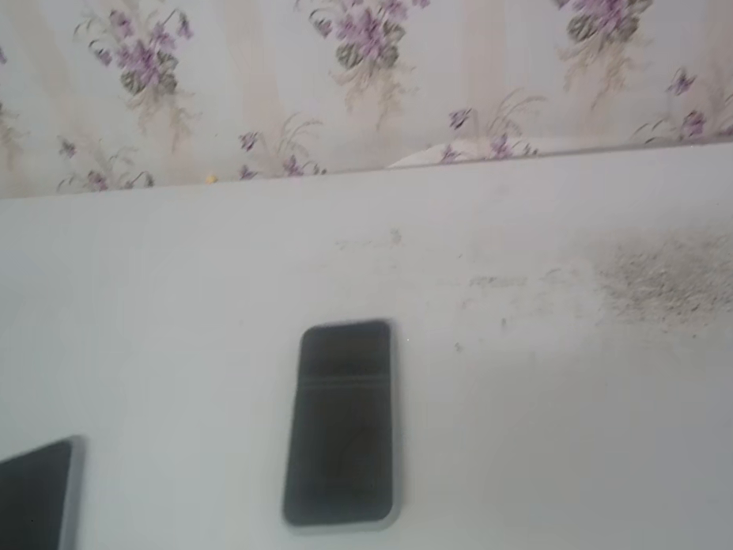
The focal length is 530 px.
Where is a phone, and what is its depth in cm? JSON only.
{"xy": [338, 490], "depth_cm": 33.5}
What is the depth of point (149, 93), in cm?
56.7
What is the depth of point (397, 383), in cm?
38.9
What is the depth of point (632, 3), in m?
0.470
